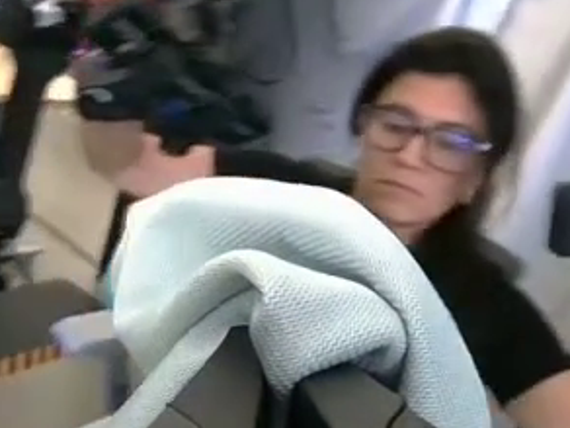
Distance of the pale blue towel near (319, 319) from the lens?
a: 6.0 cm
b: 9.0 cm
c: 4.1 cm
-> b
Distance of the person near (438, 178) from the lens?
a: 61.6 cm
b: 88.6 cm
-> b
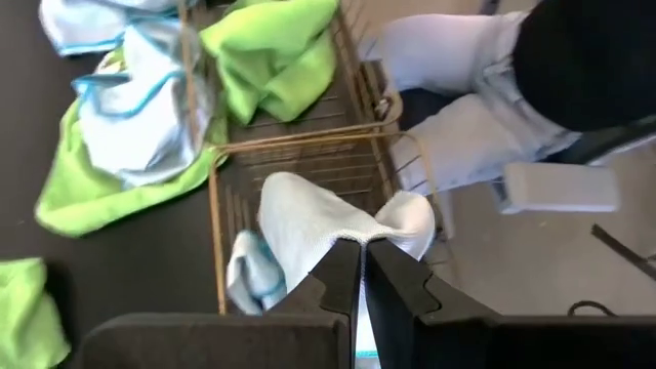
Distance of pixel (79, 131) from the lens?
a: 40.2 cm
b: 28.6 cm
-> a
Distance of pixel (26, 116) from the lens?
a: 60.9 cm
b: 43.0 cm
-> b
